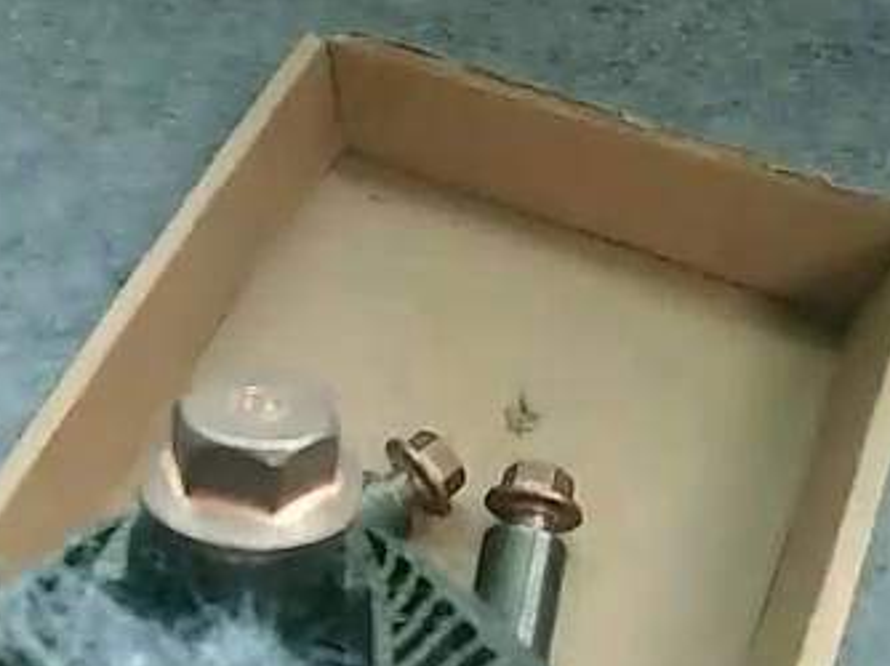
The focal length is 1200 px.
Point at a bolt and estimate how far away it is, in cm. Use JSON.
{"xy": [534, 488], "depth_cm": 25.0}
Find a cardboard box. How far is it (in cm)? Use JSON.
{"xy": [523, 273], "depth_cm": 30.5}
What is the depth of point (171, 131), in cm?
34.3
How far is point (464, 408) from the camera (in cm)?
28.4
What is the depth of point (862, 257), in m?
0.275
